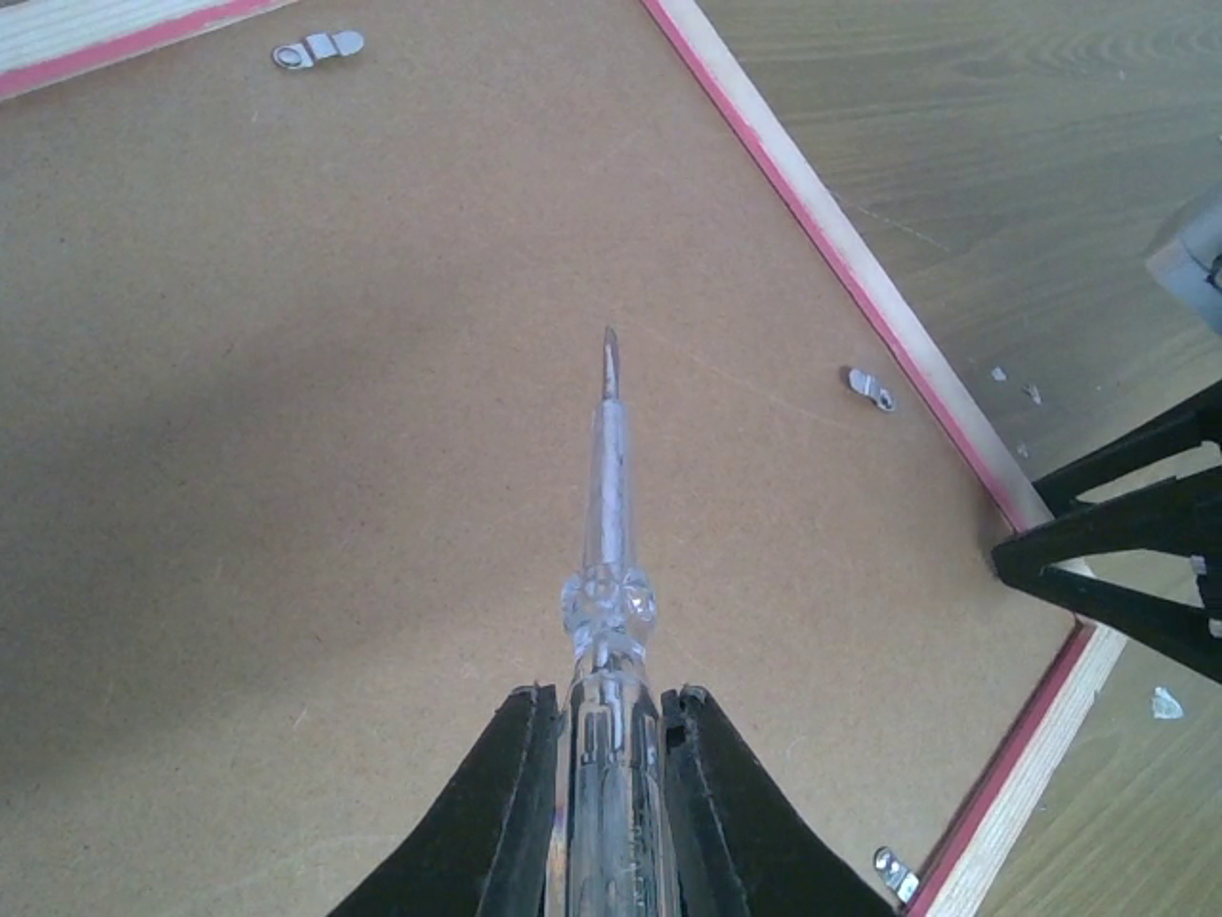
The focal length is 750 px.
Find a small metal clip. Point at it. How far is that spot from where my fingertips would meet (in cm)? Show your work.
Where the fingertips would meet: pixel (614, 735), depth ~ 9.5 cm
Small metal clip: pixel (319, 46), depth ~ 20.6 cm
Ahead = object depth - fingertip depth = 20.6 - 9.5 = 11.1 cm
Right of the fingertips ~ -8.1 cm
Down from the fingertips ~ -15.1 cm
Total distance = sqrt(ahead**2 + right**2 + down**2) = sqrt(11.1**2 + (-8.1)**2 + (-15.1)**2) = 20.4 cm
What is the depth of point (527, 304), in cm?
21.9
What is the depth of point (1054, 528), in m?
0.232
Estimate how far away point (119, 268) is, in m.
0.177
